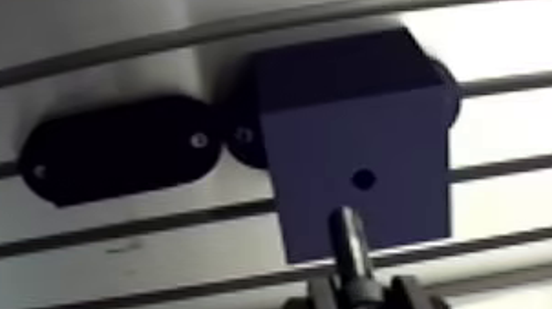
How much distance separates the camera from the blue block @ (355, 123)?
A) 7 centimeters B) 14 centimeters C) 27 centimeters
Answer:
C
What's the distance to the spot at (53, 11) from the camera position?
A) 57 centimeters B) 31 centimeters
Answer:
B
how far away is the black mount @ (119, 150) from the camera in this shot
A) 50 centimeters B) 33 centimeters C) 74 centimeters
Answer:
B
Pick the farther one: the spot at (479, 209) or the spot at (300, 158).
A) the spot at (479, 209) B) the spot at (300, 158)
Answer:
A
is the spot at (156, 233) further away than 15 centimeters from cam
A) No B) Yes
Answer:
B
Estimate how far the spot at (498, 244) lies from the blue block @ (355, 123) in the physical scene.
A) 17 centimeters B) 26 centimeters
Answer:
A
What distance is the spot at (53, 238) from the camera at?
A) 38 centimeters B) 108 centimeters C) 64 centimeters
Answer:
A
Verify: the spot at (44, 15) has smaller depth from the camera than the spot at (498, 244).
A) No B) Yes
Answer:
B
